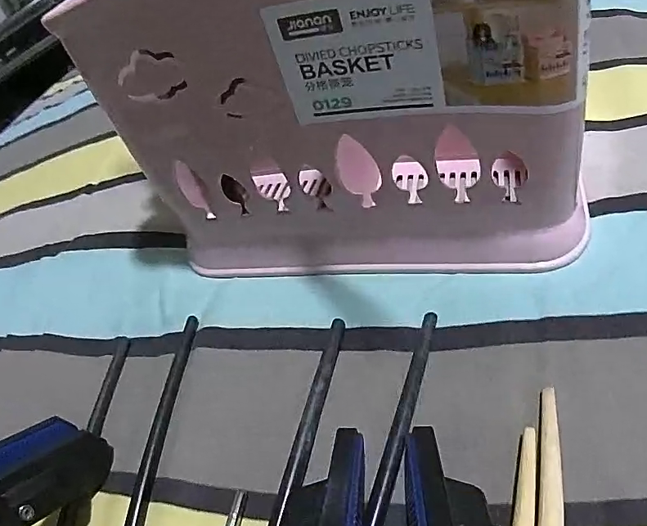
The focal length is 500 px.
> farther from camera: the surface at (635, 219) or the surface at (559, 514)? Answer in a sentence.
It would be the surface at (635, 219).
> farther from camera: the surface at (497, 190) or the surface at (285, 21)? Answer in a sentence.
It would be the surface at (497, 190).
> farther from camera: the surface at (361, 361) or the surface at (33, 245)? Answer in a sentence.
It would be the surface at (33, 245).
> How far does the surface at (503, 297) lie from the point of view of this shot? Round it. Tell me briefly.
14 cm from the camera.
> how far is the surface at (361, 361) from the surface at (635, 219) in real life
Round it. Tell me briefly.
roughly 10 cm
